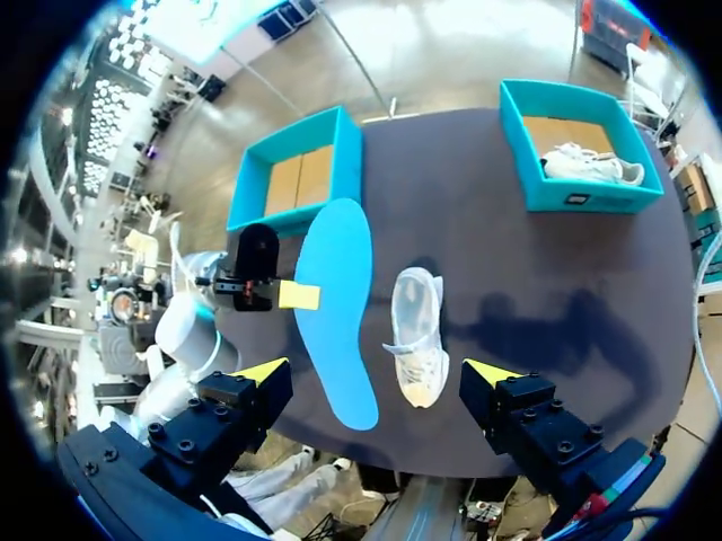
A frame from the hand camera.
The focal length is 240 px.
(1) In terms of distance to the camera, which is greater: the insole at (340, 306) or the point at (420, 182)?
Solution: the point at (420, 182)
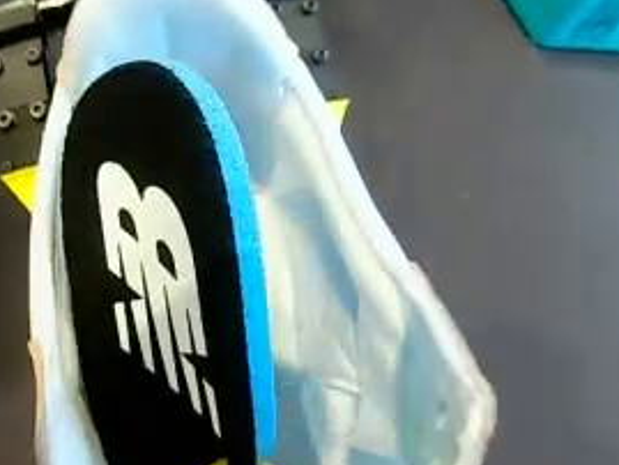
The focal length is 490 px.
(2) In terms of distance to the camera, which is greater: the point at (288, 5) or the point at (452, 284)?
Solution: the point at (452, 284)
